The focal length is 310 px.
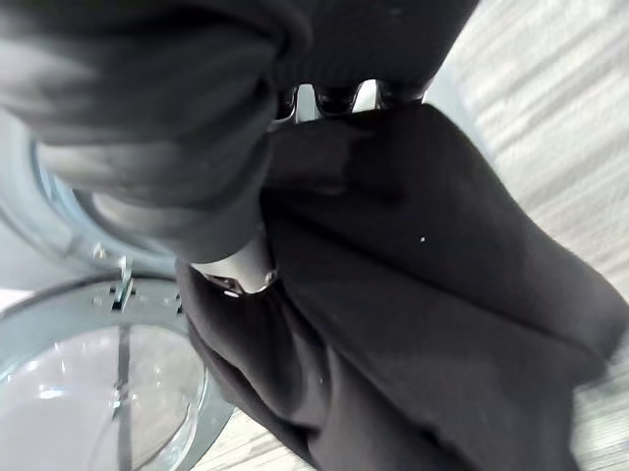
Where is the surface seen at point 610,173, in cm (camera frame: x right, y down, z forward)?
(46.3, -11.4, 45.3)

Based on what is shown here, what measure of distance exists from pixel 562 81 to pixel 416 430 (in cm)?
69.6

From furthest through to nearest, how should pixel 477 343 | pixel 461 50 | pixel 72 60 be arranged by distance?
1. pixel 461 50
2. pixel 477 343
3. pixel 72 60

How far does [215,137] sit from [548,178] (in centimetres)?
62.1

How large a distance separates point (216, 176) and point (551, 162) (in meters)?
0.63

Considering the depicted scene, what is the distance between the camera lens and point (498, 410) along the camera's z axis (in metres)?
0.11

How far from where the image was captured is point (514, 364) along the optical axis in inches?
4.57

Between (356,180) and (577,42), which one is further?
(577,42)

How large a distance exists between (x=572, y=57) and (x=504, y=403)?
70.1 cm

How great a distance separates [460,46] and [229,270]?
0.84 m

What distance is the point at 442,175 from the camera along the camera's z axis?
124 millimetres

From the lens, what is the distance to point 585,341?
16.1cm

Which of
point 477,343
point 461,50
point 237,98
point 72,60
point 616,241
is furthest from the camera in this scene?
point 461,50

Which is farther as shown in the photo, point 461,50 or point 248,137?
point 461,50

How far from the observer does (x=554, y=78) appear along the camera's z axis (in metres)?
0.54

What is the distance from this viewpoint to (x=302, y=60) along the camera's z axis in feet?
0.27

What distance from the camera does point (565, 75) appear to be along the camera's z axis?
53.1 cm

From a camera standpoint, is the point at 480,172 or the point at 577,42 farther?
the point at 577,42

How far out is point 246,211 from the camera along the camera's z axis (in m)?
0.10

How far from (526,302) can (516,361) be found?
0.02m

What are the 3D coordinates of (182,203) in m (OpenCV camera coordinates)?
(-0.032, -0.013, 0.086)

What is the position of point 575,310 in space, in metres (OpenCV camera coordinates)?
(0.156, 0.034, 0.173)

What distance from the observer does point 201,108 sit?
6.8 centimetres
